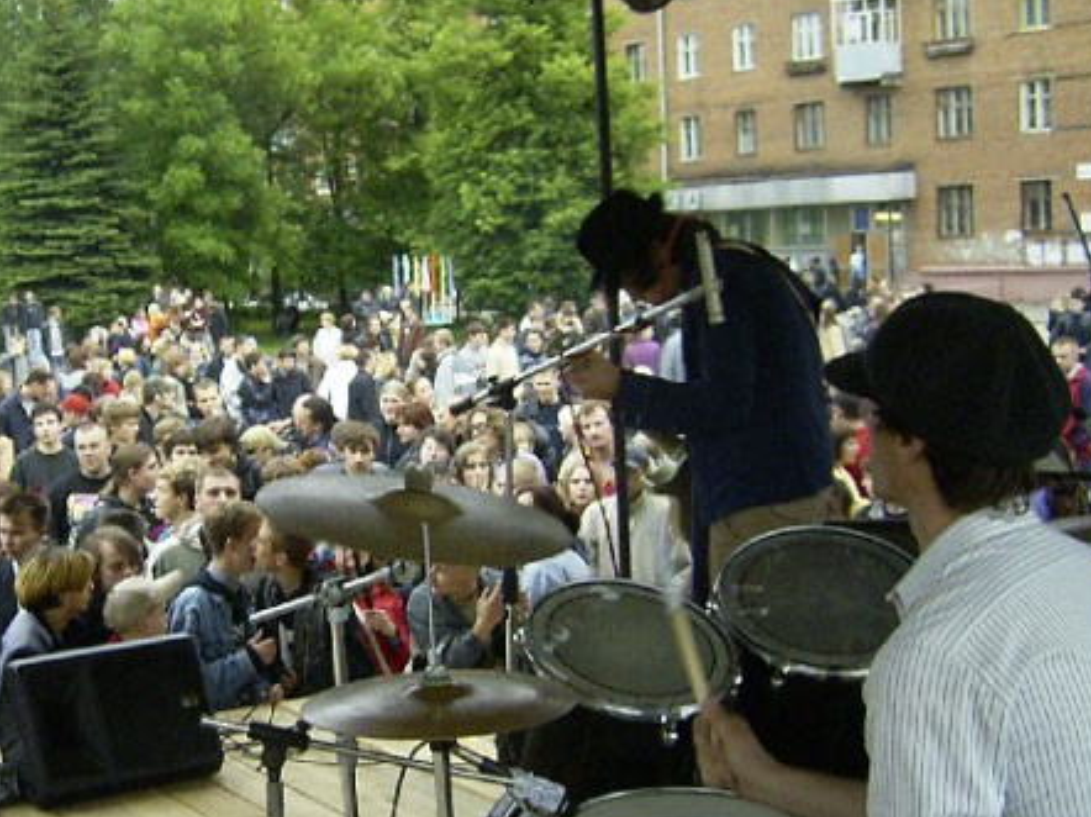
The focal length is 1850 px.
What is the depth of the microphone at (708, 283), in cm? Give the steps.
Opposite edges: (701, 232), (716, 325)
Real size across the view ≈ 15.6 cm
Apparent size = sqrt((716 - 701)^2 + (325 - 232)^2) = 94 px
Depth = focal length * real size / apparent size = 1850 * 15.6 / 94 = 307.0 cm
